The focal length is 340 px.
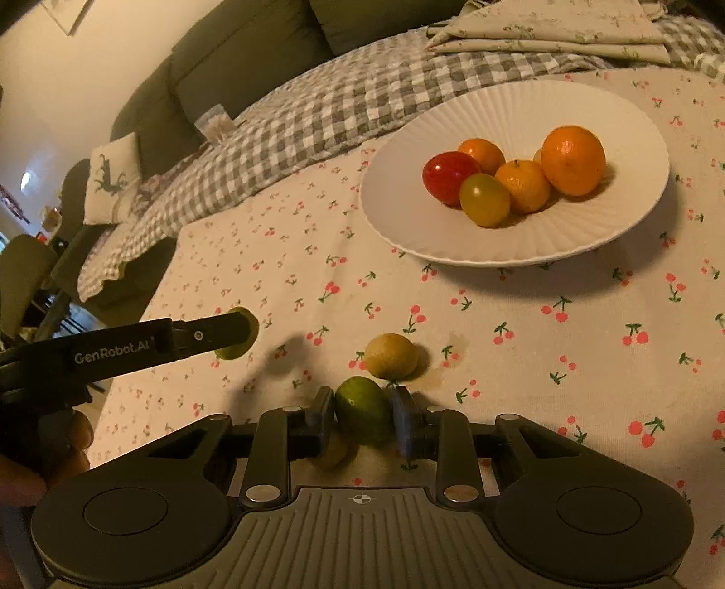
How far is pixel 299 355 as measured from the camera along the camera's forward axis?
22.8 cm

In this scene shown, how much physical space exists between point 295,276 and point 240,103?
2.937 ft

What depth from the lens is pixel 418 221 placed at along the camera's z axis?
20.6 cm

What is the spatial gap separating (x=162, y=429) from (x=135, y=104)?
1406 mm

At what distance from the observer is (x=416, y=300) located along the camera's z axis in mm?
204

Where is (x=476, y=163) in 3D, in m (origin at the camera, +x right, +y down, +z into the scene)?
(0.072, -0.096, 0.192)

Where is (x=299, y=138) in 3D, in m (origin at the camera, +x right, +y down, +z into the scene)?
(-0.084, -0.231, 0.398)

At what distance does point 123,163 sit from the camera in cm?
99.6

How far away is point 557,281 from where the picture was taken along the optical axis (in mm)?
158

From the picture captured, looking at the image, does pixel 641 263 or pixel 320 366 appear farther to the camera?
pixel 320 366

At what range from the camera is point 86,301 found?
44.59 inches

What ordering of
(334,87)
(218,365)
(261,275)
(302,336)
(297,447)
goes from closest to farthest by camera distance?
(297,447)
(302,336)
(218,365)
(261,275)
(334,87)

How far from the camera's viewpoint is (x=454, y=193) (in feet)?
0.65

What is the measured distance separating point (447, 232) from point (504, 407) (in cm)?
10.5

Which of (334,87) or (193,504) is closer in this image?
(193,504)

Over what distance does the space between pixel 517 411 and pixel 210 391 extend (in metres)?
0.23

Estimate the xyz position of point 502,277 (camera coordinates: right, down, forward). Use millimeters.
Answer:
(78, -21, 179)

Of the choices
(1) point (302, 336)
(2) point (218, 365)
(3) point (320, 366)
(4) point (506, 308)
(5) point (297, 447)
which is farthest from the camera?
(2) point (218, 365)

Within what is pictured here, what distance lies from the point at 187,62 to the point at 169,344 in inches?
48.68

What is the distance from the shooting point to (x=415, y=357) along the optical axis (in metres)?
0.17

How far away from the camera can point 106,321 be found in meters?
1.22

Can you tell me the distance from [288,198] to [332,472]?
32.0 centimetres

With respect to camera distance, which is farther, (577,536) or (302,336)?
(302,336)
